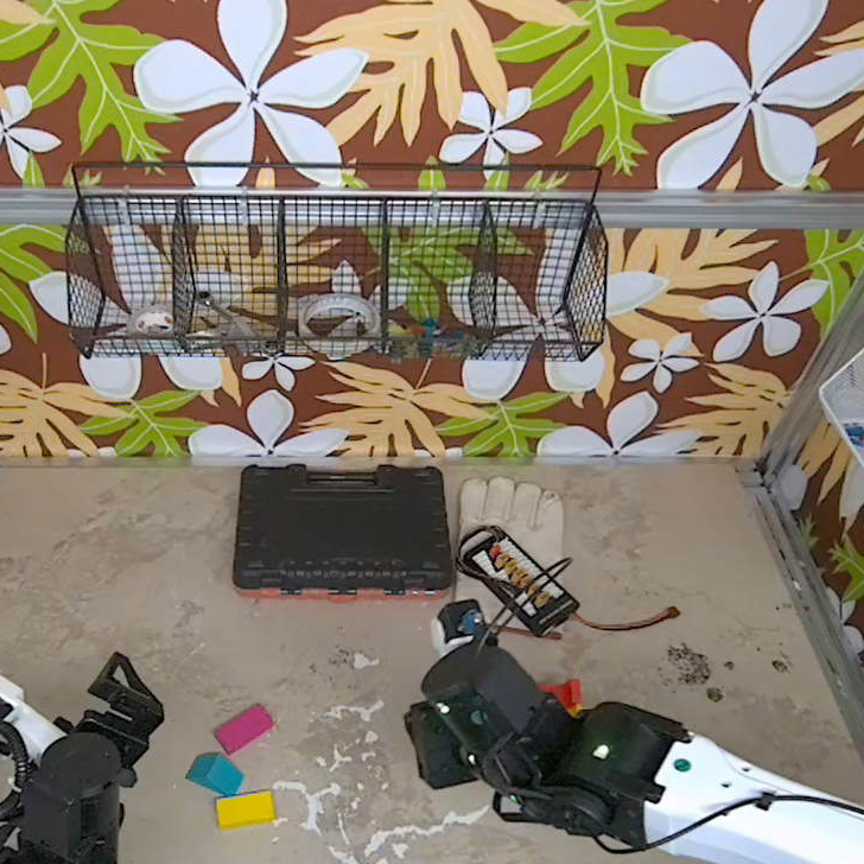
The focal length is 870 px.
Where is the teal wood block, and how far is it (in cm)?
(215, 772), 91.4 cm
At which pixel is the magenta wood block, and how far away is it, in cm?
(254, 724), 97.0 cm
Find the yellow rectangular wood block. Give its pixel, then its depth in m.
(232, 811), 0.907 m
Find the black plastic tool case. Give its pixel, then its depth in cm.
(382, 533), 109.8 cm
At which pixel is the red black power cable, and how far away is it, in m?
(672, 610), 1.070 m
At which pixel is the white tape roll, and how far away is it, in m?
(334, 315), 1.006 m
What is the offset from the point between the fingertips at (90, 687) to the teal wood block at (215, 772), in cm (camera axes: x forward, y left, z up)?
8.8, -10.9, -10.3
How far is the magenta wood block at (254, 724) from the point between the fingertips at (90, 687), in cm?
21.4
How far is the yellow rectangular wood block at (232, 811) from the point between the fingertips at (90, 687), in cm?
20.6
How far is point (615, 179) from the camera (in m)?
0.935
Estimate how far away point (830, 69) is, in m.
0.851
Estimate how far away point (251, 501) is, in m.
1.133
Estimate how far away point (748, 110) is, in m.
0.887
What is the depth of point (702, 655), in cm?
102.9
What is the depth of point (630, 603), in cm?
108.8
